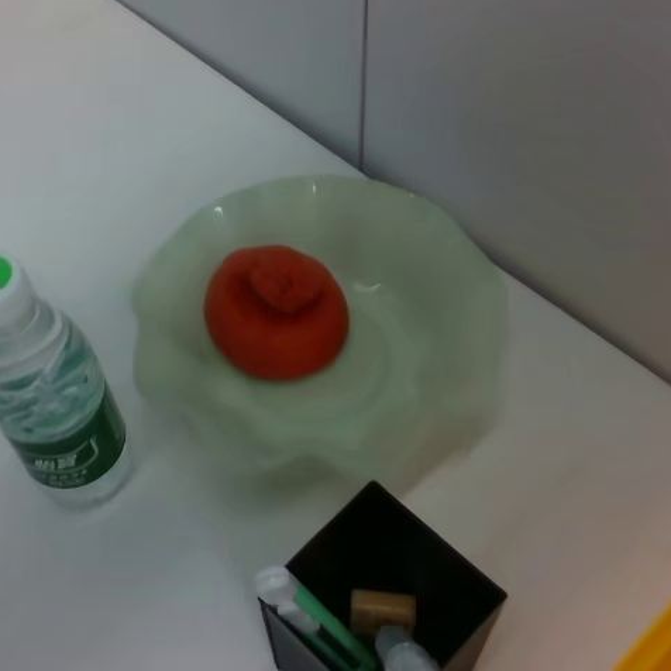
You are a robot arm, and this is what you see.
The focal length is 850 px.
1. Would you say the bowl is wider than 50 cm?
[A] Yes [B] No
B
2. Looking at this photo, what's the depth of the bowl?
[A] 21.7 cm [B] 53.1 cm [C] 13.9 cm [D] 34.0 cm
B
